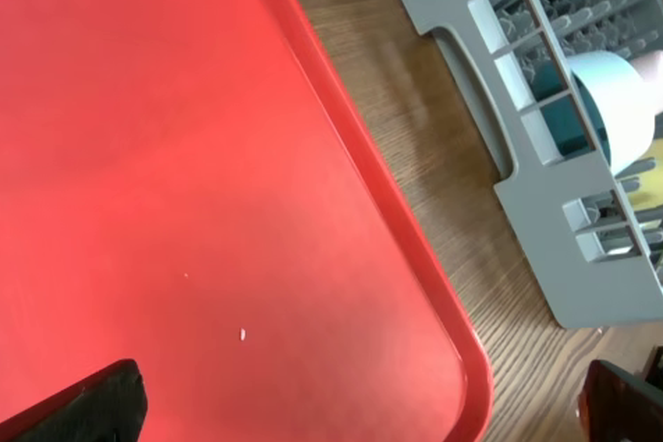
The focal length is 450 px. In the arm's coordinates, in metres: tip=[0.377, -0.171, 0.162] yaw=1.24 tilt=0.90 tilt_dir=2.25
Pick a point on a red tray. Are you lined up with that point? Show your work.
Red tray: at (169, 226)
Where the gripper would land if lowered vertically: (177, 360)
Gap right in the image ≈ -0.012 m
Gap up in the image ≈ 0.070 m
Image right, in the arm's axes = (cos(yaw), sin(yaw)) = (cos(1.24), sin(1.24)) = (0.325, 0.946)
Image up, in the arm's axes = (-sin(yaw), cos(yaw)) = (-0.946, 0.325)
Move = gap right · image right + gap up · image up = -0.012 · (0.325, 0.946) + 0.070 · (-0.946, 0.325) = (-0.070, 0.011) m
Goal = tip + move = (0.377, -0.171) + (-0.070, 0.011) = (0.307, -0.160) m
Distance to move = √((-0.070)² + 0.011²) = 0.071 m
Lined up (within 0.02 m)? 0.071 ≥ 0.02, so no
